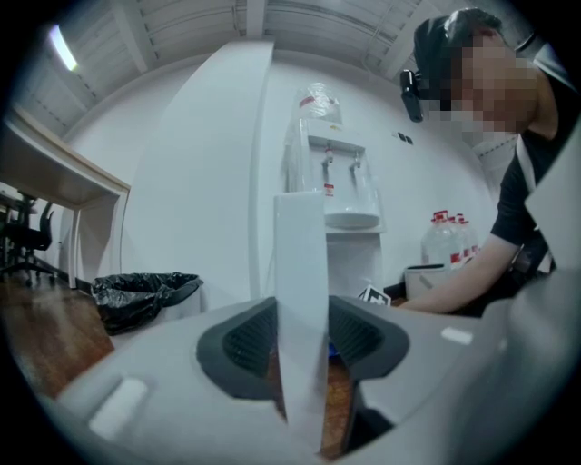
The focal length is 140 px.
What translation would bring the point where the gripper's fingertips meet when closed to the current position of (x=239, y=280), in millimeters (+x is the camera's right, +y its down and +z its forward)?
(-169, 86, 255)

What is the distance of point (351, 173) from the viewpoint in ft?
1.53

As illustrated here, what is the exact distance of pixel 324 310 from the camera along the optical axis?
0.300 ft

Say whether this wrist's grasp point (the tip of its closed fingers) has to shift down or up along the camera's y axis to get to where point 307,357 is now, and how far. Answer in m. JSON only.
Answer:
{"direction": "down", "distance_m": 0.045}

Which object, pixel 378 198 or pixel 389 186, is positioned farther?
pixel 389 186

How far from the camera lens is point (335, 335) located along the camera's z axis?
0.268 feet

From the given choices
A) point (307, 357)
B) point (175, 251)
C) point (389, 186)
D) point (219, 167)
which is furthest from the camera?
point (389, 186)

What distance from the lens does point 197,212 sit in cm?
36.7

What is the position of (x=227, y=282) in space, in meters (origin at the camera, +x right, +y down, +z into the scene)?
(-0.195, 0.147, 0.356)

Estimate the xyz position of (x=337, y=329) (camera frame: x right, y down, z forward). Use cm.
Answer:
(2.9, 6.7, 8.1)

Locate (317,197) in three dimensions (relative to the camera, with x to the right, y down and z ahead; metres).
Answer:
(0.016, -0.026, 0.101)

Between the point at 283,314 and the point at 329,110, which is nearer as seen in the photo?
the point at 283,314

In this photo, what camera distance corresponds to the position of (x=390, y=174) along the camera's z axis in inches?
33.62

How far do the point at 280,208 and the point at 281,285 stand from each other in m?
0.06

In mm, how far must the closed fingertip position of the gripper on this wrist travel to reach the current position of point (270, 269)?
530

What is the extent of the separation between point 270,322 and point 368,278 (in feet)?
1.49

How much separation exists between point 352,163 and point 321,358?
21.43 inches

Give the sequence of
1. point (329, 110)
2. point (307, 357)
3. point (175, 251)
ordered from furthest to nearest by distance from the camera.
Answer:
point (329, 110) → point (175, 251) → point (307, 357)

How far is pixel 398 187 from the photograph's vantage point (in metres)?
0.85

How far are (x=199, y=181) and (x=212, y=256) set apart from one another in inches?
9.91

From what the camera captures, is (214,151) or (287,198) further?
(214,151)

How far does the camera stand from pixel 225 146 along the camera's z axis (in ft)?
1.37

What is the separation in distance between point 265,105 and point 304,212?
3.663 feet

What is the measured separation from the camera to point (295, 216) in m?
0.10

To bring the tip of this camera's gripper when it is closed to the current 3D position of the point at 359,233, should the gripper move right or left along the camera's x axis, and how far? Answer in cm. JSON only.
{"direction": "right", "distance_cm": 21.2}

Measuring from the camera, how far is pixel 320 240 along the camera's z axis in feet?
0.32

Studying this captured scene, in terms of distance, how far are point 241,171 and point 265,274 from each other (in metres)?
0.44
